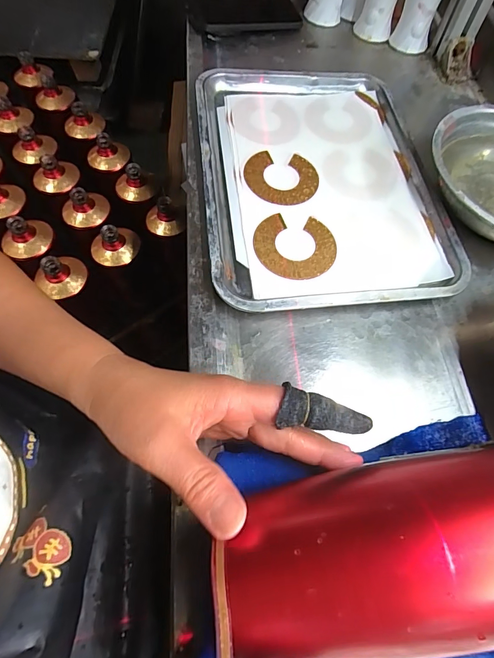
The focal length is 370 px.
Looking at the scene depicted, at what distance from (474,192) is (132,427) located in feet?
1.47

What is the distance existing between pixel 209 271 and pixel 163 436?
18.4 cm

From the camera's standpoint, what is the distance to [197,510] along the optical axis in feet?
0.62

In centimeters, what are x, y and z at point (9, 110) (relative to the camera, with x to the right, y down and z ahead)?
(-44.9, -41.9, 71.7)

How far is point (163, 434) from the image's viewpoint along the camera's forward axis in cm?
19.6

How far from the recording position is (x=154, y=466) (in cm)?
19.5

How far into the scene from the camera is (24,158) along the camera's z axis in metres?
0.70

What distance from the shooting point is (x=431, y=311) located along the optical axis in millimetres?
360

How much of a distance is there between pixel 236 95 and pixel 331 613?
0.52 m

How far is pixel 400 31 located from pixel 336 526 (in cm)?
68.4

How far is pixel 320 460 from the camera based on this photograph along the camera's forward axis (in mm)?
229

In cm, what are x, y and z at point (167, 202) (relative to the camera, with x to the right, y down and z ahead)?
(-13.0, -21.3, 62.0)

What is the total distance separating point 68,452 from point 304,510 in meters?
0.19

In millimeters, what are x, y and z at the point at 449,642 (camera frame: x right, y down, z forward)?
(91, 139, 172)

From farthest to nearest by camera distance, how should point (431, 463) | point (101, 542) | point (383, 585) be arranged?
point (101, 542) → point (431, 463) → point (383, 585)

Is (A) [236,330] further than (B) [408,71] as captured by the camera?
No

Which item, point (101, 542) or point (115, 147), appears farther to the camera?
point (115, 147)

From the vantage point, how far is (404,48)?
54.4 centimetres

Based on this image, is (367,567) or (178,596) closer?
(367,567)

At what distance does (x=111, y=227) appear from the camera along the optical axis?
58.0 cm

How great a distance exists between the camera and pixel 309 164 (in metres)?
0.43

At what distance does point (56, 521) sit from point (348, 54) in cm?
70.0

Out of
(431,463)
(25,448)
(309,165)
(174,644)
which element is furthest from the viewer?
(309,165)
